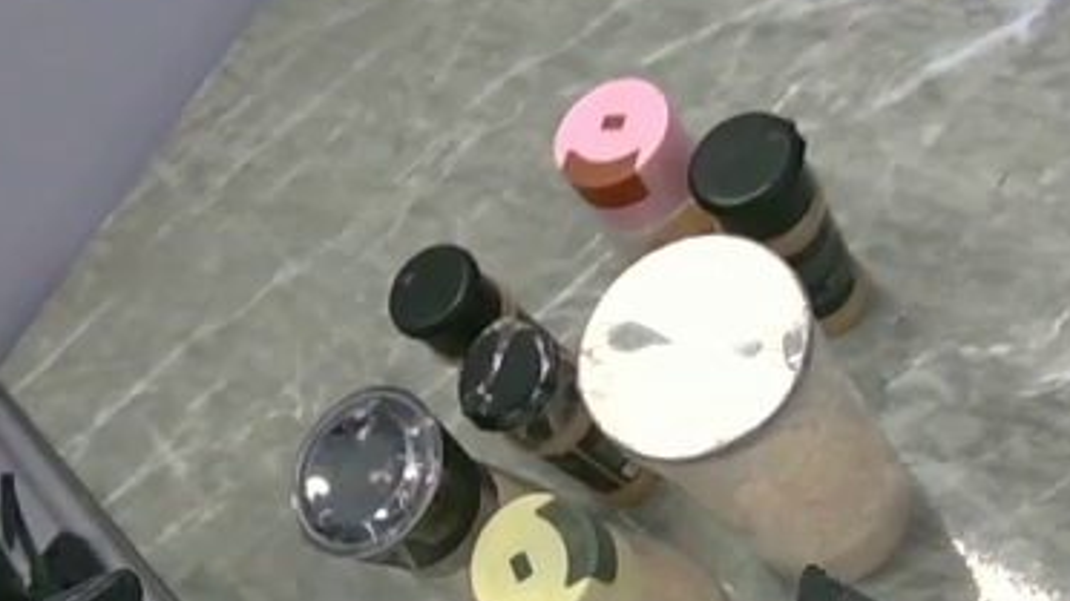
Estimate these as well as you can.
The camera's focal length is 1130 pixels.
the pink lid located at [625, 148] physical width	4.3cm
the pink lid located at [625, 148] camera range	40.9cm
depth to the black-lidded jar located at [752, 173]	38.1cm
